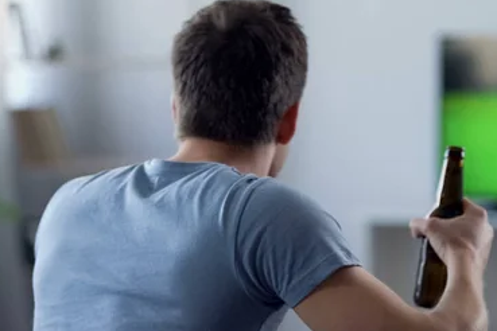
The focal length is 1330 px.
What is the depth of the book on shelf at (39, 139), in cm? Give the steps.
Opposite edges: (34, 108), (45, 164)
True size: about 20.7 cm
Size in the image = sqrt((45 - 34)^2 + (164 - 108)^2) = 57 px
Depth = focal length * true size / size in the image = 1330 * 20.7 / 57 = 483.0 cm
